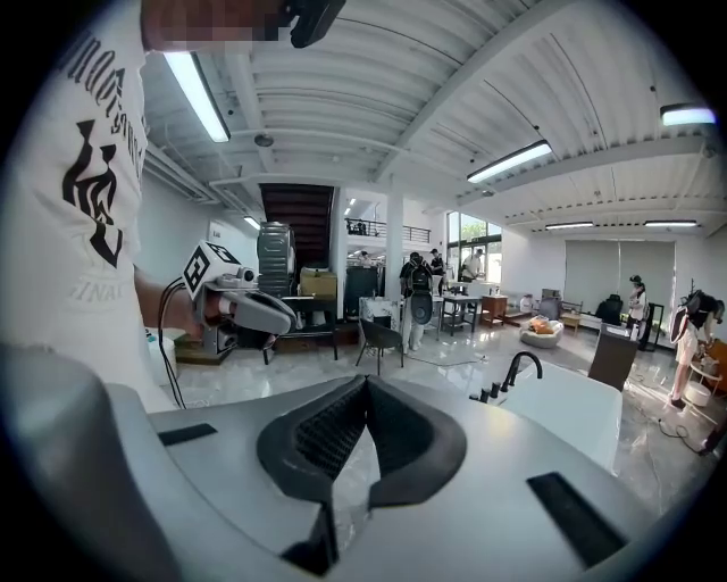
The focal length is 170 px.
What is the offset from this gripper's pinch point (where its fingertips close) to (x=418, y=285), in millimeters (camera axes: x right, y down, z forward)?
(741, -142, 2328)

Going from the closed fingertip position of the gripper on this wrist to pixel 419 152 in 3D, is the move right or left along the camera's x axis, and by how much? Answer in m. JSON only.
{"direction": "right", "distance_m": 0.742}

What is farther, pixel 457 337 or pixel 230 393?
pixel 457 337

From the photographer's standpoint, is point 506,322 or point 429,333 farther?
point 506,322

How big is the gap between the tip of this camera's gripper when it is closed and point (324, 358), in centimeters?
250.4

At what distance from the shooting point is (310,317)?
9.602 ft

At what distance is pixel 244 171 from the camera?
204.3 cm

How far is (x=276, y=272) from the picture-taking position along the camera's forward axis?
2615mm

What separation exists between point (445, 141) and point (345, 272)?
2559 mm

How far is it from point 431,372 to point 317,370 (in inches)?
57.80

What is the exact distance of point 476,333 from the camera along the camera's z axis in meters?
3.40

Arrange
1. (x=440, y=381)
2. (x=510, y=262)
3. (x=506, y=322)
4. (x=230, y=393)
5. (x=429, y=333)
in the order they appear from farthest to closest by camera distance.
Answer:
(x=510, y=262) → (x=506, y=322) → (x=429, y=333) → (x=440, y=381) → (x=230, y=393)

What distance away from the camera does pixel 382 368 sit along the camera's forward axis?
7.069 ft

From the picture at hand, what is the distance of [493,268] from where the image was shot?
5.75m

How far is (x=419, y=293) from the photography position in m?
2.38

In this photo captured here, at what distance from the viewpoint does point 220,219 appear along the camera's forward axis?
3.19 metres

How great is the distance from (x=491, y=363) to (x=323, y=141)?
12.828ft

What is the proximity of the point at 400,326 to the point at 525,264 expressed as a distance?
5.37 meters

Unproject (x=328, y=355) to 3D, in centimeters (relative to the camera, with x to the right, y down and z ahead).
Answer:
(-59.2, 95.6, 247.4)

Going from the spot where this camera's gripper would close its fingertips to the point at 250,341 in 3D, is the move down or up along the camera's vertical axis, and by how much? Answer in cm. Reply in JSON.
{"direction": "down", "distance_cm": 3.0}

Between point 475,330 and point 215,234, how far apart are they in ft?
21.10

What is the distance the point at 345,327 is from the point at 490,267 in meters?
6.18

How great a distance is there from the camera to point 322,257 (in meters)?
4.19

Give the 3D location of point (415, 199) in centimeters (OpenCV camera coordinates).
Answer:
(92.5, -181.9, 307.5)

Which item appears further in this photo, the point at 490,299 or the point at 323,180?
the point at 490,299

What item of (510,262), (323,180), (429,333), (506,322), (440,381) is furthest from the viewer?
(510,262)

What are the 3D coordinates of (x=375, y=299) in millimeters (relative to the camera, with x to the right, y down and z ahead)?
(112, 114, 2587)
